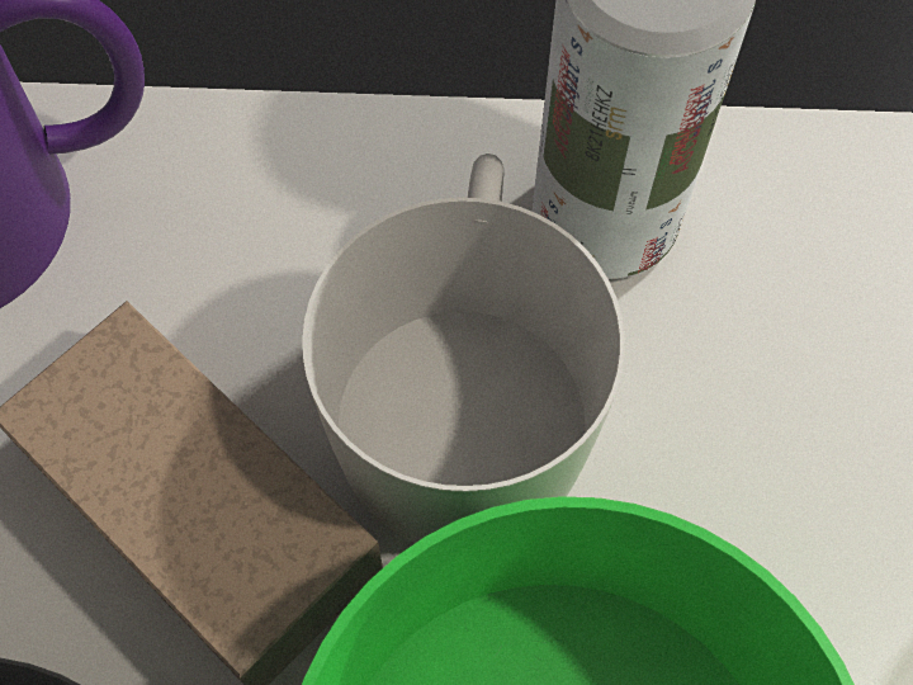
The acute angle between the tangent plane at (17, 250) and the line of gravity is 0°.
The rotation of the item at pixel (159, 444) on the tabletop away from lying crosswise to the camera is 44°.
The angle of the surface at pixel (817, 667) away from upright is 0°.
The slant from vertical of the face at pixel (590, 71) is 0°.
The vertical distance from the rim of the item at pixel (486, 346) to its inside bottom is 6.8 cm.
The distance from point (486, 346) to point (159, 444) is 11.3 cm.
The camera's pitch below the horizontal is 65°.
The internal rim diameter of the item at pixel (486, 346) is 8.8 cm.
